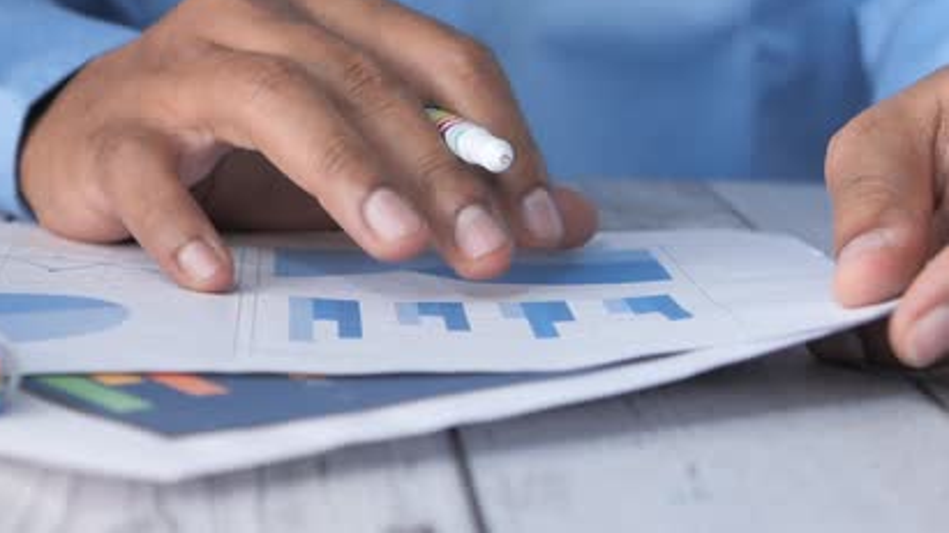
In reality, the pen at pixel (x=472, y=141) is 0.009 m wide.
